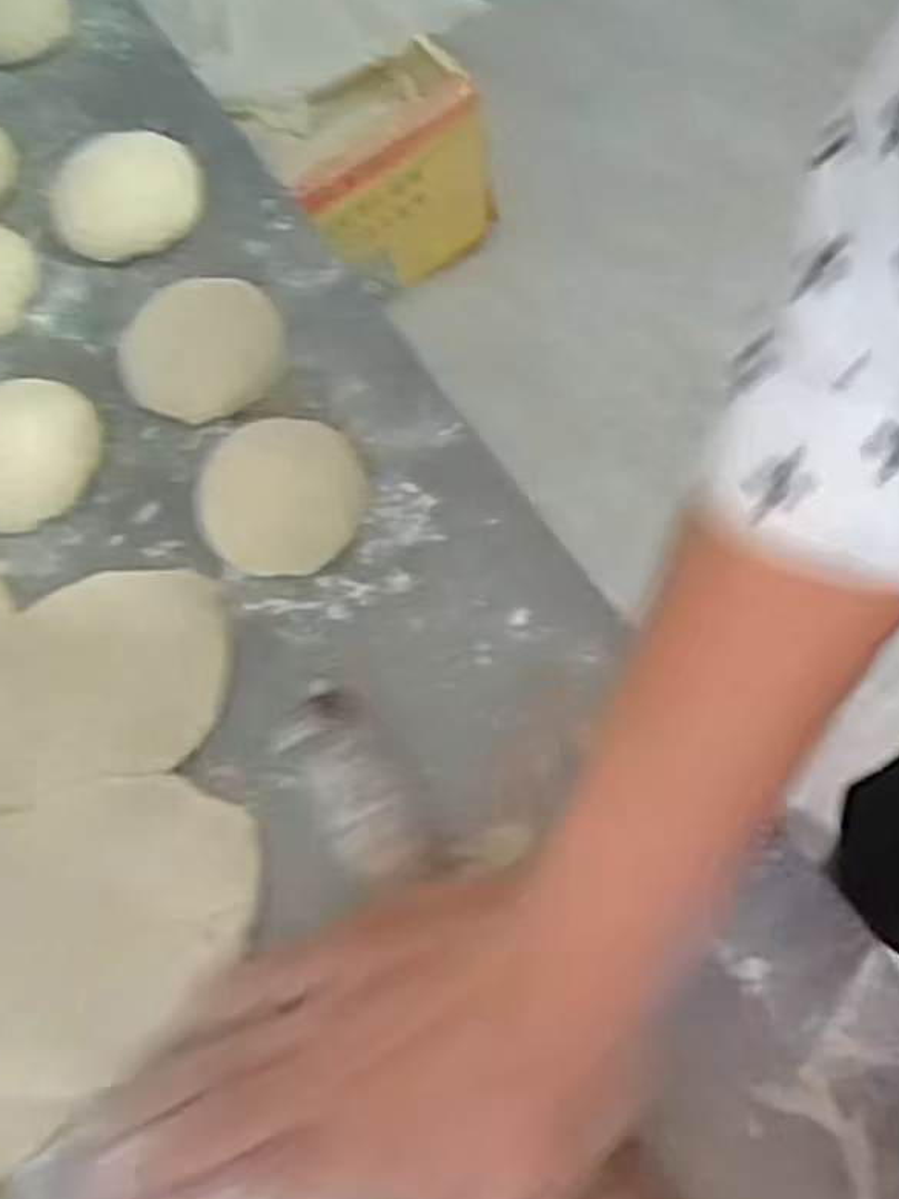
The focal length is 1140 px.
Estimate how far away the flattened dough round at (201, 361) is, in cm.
50.7
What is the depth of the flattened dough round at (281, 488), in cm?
46.2
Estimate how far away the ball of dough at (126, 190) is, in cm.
54.9
